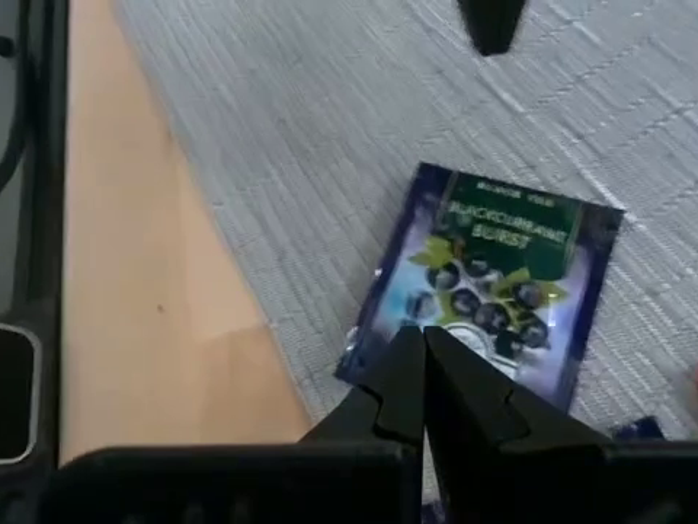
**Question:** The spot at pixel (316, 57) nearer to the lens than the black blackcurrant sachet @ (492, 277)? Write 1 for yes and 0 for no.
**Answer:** 0

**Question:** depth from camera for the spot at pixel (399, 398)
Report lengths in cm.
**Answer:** 6.9 centimetres

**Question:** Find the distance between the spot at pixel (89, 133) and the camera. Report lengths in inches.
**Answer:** 8.5 inches

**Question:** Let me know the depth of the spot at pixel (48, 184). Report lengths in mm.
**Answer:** 204 millimetres

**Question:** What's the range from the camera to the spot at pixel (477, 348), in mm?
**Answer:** 133 millimetres

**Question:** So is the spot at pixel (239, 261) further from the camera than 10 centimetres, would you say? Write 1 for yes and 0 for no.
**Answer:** 1

